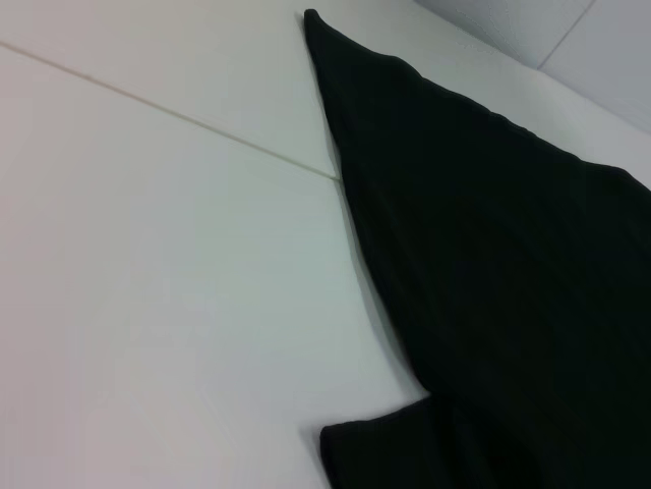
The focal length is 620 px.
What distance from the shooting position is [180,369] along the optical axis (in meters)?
0.224

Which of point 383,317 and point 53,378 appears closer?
point 53,378

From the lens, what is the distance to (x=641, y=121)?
3.612ft

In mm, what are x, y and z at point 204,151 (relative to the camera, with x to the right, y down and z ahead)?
(-62, -53, 337)

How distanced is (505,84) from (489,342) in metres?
0.579

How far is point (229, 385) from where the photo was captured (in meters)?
0.230

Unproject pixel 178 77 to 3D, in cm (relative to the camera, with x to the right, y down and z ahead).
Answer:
(-8.5, -10.3, 37.9)

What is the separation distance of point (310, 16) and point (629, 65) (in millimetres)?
693

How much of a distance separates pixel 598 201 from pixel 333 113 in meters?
0.343

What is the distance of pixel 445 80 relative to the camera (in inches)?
27.10

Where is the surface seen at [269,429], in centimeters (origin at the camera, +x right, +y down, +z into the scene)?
(-1.8, 6.6, 22.5)

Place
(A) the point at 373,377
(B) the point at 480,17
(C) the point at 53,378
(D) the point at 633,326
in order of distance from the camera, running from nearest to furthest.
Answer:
(C) the point at 53,378 < (A) the point at 373,377 < (D) the point at 633,326 < (B) the point at 480,17

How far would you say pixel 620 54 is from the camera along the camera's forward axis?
1.013m

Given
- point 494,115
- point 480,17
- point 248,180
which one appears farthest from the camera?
point 480,17

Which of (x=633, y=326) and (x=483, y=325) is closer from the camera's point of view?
(x=483, y=325)

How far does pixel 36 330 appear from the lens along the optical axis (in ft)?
0.672

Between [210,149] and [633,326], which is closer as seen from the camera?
[210,149]

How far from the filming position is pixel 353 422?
25.0cm

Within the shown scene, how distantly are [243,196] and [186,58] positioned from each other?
0.428ft

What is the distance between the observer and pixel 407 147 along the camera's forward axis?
490mm

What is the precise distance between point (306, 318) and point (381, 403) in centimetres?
5.0

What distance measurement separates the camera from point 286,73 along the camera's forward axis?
47.2 centimetres

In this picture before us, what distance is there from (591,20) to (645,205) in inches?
15.86
